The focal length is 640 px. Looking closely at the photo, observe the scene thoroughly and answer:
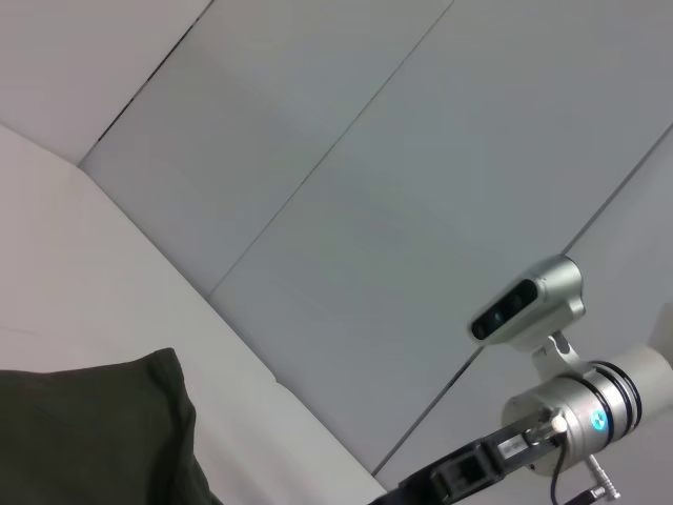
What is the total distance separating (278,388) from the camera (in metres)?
0.895

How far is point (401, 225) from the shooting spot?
3.102ft

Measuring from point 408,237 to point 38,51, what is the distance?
2.075ft

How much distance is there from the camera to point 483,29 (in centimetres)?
96.5

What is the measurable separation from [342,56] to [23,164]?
0.510 meters

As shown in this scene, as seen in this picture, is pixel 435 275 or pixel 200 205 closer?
pixel 435 275

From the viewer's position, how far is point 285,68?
107.5cm

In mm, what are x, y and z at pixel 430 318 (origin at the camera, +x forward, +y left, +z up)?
(898, -142, -86)

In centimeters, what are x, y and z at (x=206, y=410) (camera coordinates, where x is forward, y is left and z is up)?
(63.6, 12.1, -15.2)

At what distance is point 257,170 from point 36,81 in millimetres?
369

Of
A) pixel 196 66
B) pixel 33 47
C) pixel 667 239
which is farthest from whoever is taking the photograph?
pixel 196 66

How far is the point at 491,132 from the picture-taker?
92.9 cm

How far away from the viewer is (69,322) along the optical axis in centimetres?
58.0

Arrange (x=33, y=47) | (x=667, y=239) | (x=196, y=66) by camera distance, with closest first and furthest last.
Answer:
(x=667, y=239), (x=33, y=47), (x=196, y=66)

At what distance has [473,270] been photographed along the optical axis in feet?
2.932

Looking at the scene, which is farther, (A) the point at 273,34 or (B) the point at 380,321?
(A) the point at 273,34

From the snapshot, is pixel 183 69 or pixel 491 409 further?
pixel 183 69

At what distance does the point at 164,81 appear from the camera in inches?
45.40

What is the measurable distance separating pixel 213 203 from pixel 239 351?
28.2 cm

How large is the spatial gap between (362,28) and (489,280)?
0.460 meters

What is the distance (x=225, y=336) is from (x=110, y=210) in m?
0.313

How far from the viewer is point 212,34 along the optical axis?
1.138 meters

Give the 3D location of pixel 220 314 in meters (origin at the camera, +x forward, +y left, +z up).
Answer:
(1.013, 0.173, -0.090)
